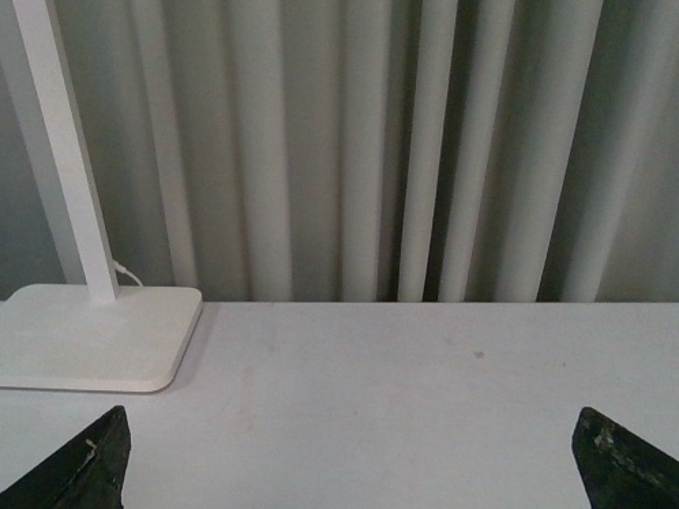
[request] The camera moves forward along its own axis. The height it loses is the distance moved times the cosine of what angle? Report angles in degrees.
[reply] 65 degrees
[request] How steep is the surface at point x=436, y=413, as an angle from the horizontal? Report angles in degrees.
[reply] 0 degrees
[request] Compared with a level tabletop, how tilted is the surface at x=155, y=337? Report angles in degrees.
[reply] 1 degree
